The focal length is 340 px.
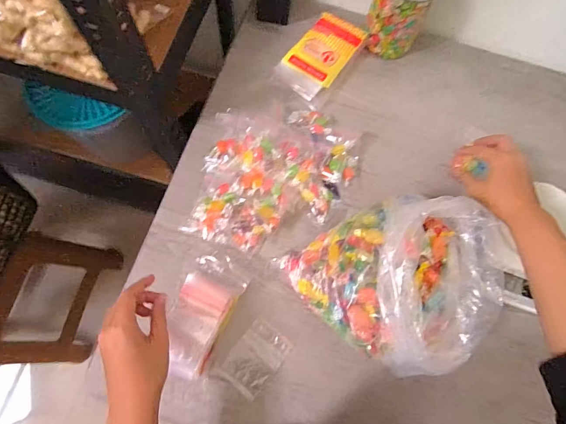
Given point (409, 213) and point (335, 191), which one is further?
point (335, 191)

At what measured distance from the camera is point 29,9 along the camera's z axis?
32.8 centimetres

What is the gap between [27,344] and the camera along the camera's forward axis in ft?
3.788

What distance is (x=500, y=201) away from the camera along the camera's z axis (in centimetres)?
38.6

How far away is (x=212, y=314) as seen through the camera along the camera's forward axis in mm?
419

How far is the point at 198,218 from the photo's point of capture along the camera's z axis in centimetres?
44.5

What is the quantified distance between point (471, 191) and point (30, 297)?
1358 millimetres

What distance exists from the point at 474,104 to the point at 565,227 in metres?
0.239

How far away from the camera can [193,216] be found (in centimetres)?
45.0

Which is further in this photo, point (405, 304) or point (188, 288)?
point (188, 288)

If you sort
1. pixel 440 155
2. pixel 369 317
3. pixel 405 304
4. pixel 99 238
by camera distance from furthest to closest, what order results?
pixel 99 238, pixel 440 155, pixel 369 317, pixel 405 304

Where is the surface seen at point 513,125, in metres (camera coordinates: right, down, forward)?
(0.385, -0.145, 0.567)

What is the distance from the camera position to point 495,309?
36.0cm

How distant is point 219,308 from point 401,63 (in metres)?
0.490

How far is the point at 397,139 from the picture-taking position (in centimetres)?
55.3

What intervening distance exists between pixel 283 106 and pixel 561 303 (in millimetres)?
416

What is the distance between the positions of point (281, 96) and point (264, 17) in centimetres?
17.1

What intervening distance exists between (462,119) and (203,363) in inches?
21.59

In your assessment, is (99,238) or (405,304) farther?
(99,238)

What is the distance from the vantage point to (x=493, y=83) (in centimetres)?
57.7

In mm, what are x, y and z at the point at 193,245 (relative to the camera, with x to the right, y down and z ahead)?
(-122, 46, 462)

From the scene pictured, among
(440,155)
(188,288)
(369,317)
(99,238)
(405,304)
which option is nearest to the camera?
(405,304)

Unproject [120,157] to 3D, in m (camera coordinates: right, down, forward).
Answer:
(-0.369, -0.124, 0.770)
